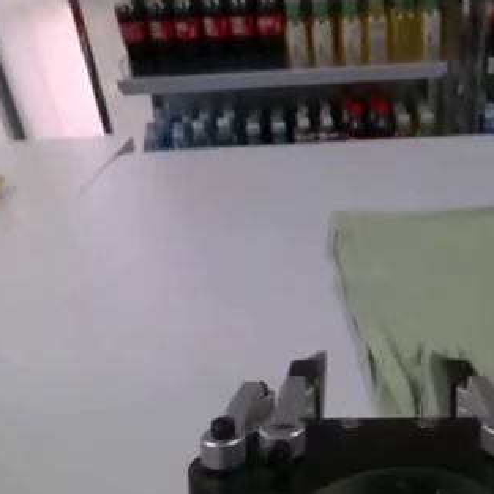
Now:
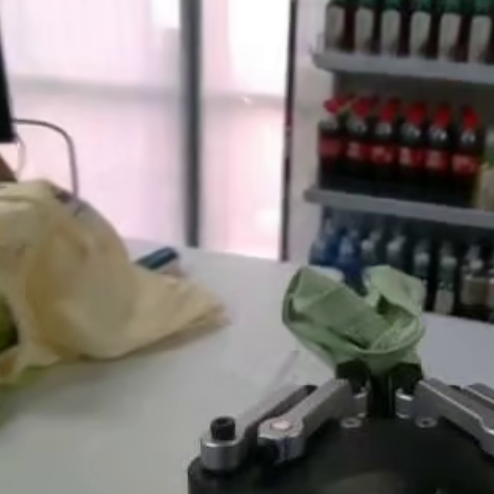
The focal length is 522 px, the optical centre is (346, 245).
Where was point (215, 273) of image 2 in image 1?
out of view
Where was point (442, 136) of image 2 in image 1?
[242, 0]
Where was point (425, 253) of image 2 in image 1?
[256, 123]
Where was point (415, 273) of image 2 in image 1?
[249, 144]
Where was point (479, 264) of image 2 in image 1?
[306, 122]
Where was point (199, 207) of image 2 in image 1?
[26, 130]
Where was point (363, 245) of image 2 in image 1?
[194, 126]
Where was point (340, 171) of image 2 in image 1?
[148, 55]
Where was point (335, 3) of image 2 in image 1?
out of view
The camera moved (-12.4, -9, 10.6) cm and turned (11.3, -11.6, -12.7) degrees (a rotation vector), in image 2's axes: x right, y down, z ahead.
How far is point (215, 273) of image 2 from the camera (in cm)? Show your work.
In image 1: out of view, so can't triangulate
Depth ≈ 67.8 cm
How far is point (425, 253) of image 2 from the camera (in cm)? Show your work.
In image 1: (256, 123)
Lens distortion: small
Corrected for the turn = (256, 123) rotated by (-11.3, 11.6, 12.7) degrees = (380, 224)
Parallax in x = 380 − 425 = -45 px
Pixels from centre = 380 − 346 = 34 px
Depth = (focal length × move right − pixels from centre × move ahead) ÷ parallax = (522 × (-12.4) − 34 × 10.6) ÷ (-45) = (-6472.8 − 360.4) ÷ (-45) = -6833.2 ÷ (-45) = 151.8 cm
